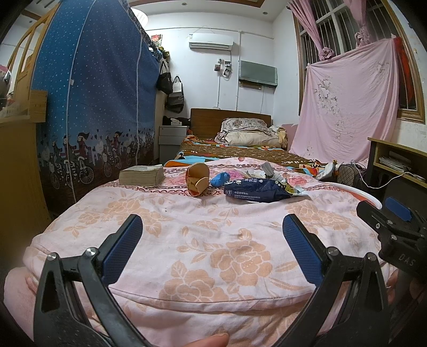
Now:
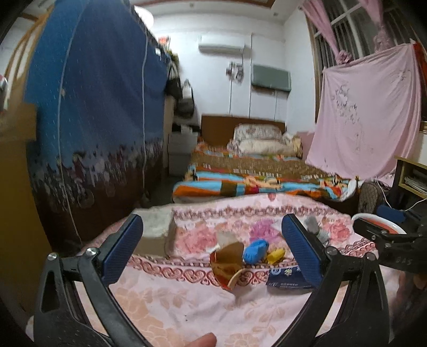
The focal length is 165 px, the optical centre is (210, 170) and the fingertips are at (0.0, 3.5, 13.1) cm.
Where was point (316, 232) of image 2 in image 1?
[272, 174]
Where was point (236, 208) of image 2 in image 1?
[211, 165]
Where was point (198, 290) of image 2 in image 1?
[176, 196]
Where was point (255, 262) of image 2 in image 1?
[219, 185]
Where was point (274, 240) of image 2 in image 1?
[236, 178]
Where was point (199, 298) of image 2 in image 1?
[176, 199]
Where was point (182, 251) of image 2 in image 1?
[168, 184]
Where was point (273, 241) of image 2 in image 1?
[235, 178]
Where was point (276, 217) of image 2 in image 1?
[242, 168]
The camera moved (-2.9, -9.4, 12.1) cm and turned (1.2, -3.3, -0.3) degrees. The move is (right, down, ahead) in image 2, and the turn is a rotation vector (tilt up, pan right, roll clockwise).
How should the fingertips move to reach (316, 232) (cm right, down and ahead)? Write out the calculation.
Match in image 1: (272, 174)
Lens distortion: too large to triangulate
Depth by eye ≈ 23.9 cm
Right of the camera ≈ 19.4 cm
Down from the camera ≈ 11.3 cm
Offset = (right, down, depth) − fingertips = (19.4, 11.3, 23.9) − (0.0, 3.5, 13.1) = (19.4, 7.8, 10.8) cm
Between the fingers? no
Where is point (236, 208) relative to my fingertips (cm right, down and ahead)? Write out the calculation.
Match in image 1: (211, 165)
Lens distortion: small
Without the rotation = (211, 165) rotated by (-1.2, 3.3, 0.3) degrees = (221, 168)
Parallax in y = 168 − 208 = -40 px
Pixels from centre = 168 − 170 = -2 px
Depth = (focal length × move down − pixels from centre × move ahead) ÷ parallax = (165 × (-9.4) − (-2) × 12.1) ÷ (-40) = (-1551 − (-24.2)) ÷ (-40) = -1526.8 ÷ (-40) = 38.2 cm
Right of the camera ≈ 6.0 cm
Down from the camera ≈ 9.1 cm
Offset = (right, down, depth) − fingertips = (6.0, 9.1, 38.2) − (0.0, 3.5, 13.1) = (6.0, 5.6, 25.1) cm
Between the fingers? no
